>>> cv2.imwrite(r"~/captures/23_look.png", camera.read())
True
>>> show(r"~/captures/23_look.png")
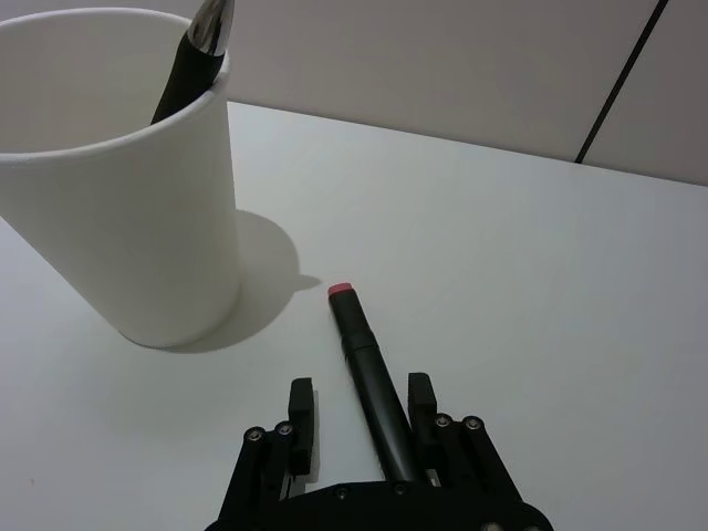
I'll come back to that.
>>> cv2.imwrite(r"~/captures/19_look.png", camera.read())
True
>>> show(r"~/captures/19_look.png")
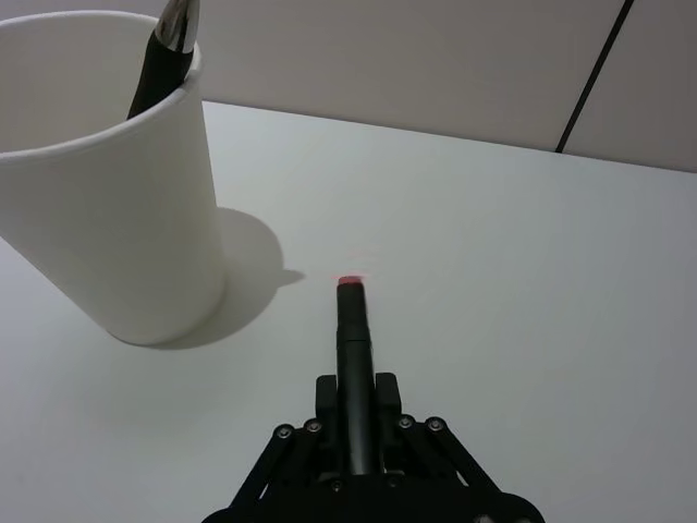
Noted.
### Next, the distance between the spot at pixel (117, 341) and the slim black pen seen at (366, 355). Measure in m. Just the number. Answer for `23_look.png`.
0.115

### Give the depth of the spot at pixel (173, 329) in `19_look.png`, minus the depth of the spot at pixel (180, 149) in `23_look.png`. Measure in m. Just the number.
0.072

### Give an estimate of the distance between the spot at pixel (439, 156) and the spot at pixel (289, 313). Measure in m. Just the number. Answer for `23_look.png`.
0.152

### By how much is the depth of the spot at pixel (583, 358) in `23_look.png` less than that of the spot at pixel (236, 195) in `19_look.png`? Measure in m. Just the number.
0.055

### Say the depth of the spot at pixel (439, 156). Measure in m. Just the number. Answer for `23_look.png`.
0.290

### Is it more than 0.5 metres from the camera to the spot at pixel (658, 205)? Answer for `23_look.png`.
No.

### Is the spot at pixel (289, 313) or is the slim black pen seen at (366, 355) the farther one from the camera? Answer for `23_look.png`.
spot at pixel (289, 313)

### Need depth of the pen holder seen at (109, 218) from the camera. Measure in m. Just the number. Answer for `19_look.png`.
0.128

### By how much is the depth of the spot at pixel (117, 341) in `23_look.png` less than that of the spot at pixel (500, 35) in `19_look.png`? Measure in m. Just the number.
0.048

